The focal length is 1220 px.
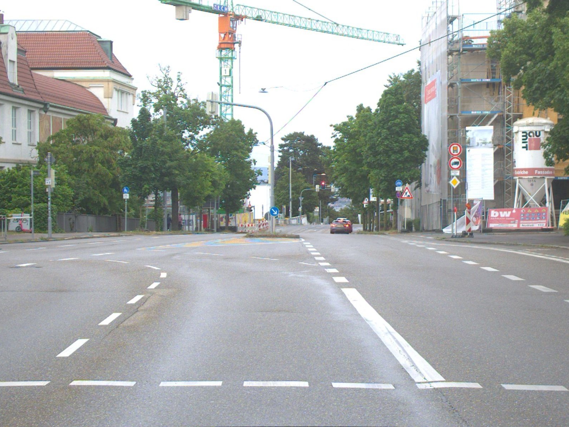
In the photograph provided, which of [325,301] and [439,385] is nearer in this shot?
[439,385]

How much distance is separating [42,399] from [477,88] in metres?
70.3

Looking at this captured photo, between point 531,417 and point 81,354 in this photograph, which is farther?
point 81,354

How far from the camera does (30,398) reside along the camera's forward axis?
9182 millimetres

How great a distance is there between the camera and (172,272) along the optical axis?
2462 cm

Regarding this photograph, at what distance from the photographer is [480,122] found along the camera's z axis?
77395mm

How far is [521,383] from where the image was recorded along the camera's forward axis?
33.9ft

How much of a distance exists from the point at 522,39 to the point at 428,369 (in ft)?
145

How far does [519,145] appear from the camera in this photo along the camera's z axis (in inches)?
2926

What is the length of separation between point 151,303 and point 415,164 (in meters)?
59.1

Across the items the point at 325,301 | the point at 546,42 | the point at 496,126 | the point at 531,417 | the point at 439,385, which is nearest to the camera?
the point at 531,417

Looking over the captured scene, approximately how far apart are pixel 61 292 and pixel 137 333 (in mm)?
6957

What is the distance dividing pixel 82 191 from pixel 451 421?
6114cm

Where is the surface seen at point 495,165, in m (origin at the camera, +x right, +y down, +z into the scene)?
(12.48, -2.81, 71.82)

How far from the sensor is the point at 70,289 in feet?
67.3

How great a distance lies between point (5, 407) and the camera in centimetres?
877

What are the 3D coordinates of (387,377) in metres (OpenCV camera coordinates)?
(0.89, 1.40, 10.55)

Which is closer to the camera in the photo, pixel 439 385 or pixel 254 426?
pixel 254 426

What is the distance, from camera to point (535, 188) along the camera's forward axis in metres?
71.0

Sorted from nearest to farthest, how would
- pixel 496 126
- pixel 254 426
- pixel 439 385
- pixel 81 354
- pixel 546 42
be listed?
1. pixel 254 426
2. pixel 439 385
3. pixel 81 354
4. pixel 546 42
5. pixel 496 126

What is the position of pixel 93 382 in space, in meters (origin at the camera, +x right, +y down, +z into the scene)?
(-1.59, 1.39, 10.14)

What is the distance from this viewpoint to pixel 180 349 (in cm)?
1215

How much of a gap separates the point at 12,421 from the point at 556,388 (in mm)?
4469
